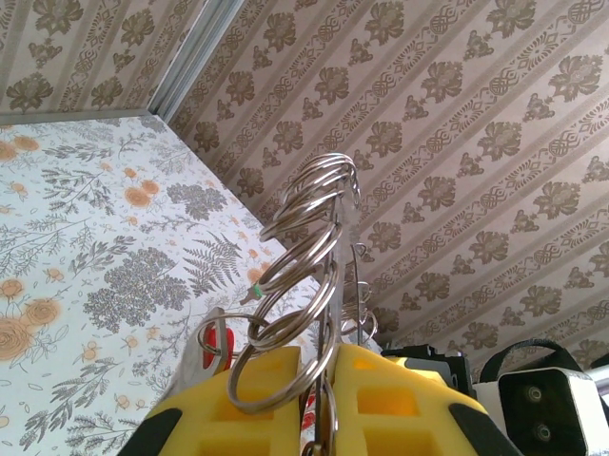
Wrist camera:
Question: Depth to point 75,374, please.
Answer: ~0.375 m

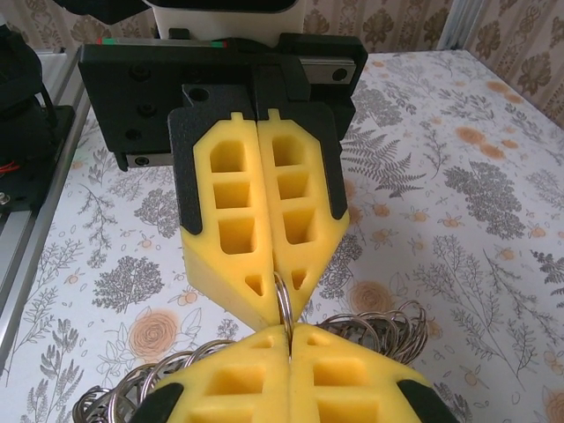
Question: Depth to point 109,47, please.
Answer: ~0.106 m

